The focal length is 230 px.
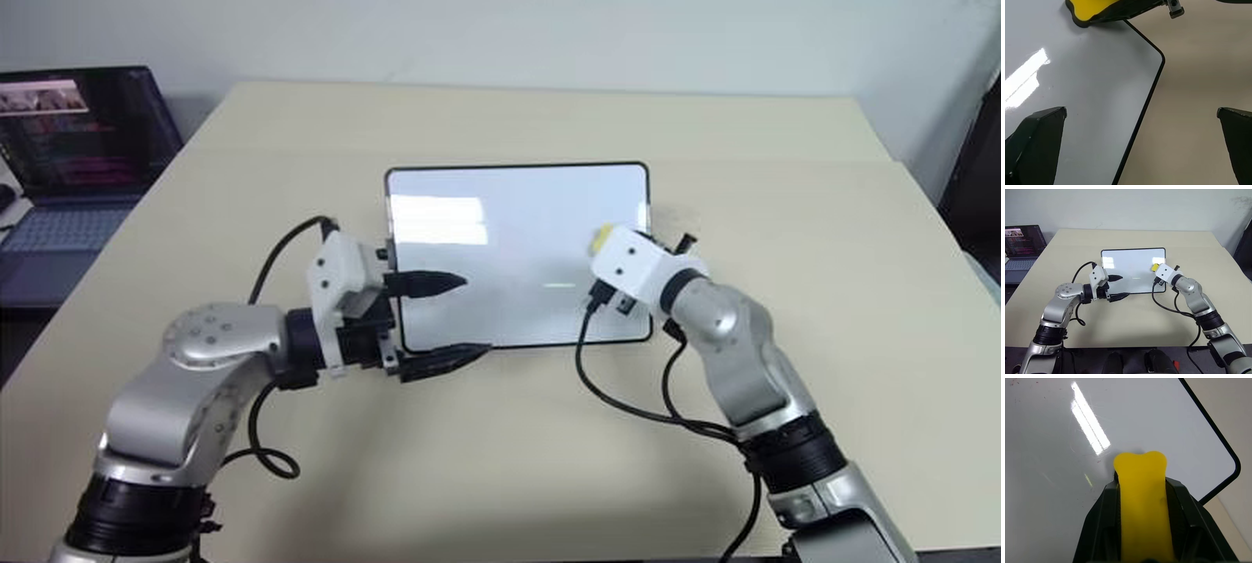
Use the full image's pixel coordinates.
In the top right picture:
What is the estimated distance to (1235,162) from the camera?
91mm

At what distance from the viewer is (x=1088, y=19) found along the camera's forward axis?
19.8 cm

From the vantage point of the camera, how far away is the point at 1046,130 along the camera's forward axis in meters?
0.08

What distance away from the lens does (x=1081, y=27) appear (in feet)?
0.68

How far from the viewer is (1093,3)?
20.1cm

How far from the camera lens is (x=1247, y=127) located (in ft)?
0.27

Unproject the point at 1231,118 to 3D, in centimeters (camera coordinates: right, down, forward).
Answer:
(4.2, 1.1, 9.5)

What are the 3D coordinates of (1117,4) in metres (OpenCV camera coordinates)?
(-0.010, -0.077, 0.201)

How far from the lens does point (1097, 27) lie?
21.6cm

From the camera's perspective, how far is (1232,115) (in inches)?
3.70

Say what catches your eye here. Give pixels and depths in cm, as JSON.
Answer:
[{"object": "yellow eraser", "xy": [1095, 1], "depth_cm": 20.2}]
